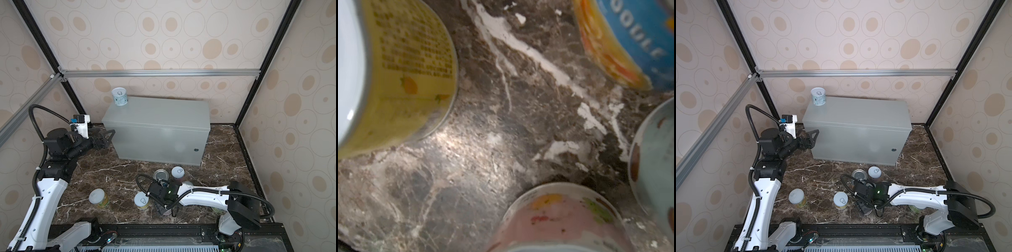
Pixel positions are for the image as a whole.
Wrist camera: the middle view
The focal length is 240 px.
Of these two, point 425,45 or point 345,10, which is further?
point 425,45

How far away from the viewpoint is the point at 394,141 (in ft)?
0.383

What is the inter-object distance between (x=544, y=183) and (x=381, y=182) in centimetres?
9.5

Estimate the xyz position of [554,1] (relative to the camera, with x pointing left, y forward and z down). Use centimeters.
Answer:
(-2.5, 12.3, -5.7)

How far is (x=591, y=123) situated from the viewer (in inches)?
4.86

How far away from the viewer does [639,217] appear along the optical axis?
12.1 centimetres

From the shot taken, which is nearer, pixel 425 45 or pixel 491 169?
pixel 425 45

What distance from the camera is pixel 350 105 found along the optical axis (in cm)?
8.4

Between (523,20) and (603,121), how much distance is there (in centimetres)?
6.3

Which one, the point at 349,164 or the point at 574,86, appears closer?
the point at 574,86

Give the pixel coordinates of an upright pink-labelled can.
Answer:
(558,224)

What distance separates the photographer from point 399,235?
0.157 meters

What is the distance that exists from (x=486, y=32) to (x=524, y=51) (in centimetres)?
2.1

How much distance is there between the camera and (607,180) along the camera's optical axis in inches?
4.89

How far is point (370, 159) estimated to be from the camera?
0.155 m

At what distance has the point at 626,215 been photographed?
12.3 centimetres

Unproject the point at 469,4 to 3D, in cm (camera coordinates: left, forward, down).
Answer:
(1.6, 13.3, -5.6)
